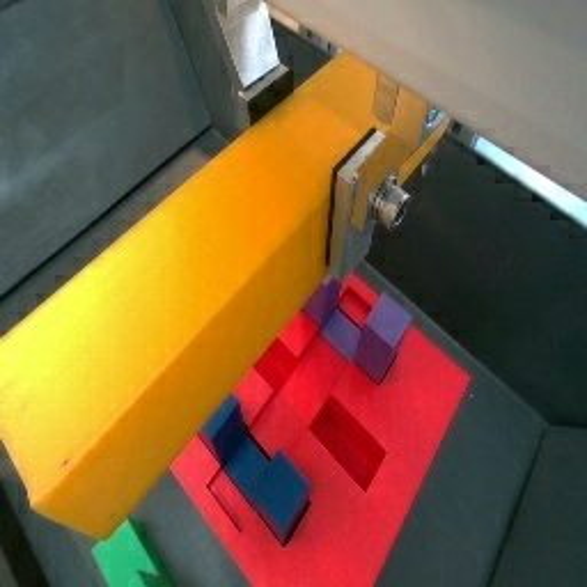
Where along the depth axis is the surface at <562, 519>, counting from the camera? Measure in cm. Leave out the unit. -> 31.3
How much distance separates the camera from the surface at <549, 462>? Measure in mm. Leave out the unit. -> 350
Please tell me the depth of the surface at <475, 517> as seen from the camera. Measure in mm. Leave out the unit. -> 342
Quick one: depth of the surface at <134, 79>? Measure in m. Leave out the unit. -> 0.494
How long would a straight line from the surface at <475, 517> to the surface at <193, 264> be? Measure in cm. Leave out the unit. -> 36.2
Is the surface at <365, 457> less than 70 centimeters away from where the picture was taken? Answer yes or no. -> Yes.
